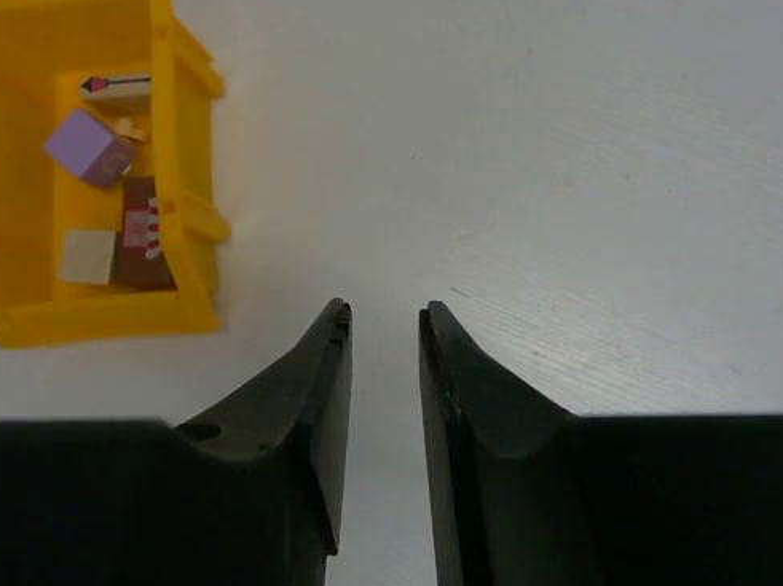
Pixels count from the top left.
**For someone standing behind the camera and looking the same way, is the purple cube located at (85, 145) to their right or left?**
left

**When carrying the purple cube located at (85, 145) past obstacles, does the arm need more clearance than with the yellow bin located at (21, 50)?**
no

